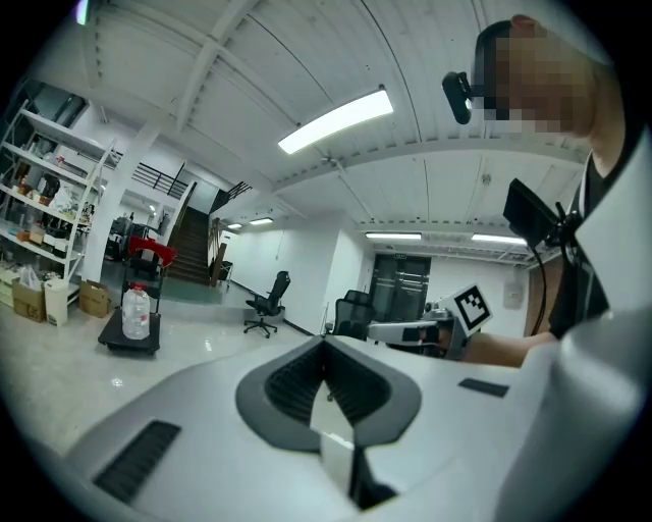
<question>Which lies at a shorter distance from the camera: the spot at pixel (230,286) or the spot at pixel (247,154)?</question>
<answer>the spot at pixel (247,154)</answer>
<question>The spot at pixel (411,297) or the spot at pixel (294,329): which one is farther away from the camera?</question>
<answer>the spot at pixel (411,297)</answer>
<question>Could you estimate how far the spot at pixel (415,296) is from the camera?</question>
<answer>approx. 4.24 meters</answer>
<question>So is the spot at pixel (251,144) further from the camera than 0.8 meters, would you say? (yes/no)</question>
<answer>yes</answer>
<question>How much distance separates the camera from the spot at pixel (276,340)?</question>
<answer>approx. 2.42 meters</answer>
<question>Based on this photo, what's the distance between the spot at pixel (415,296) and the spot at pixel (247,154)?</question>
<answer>approx. 5.42 meters</answer>
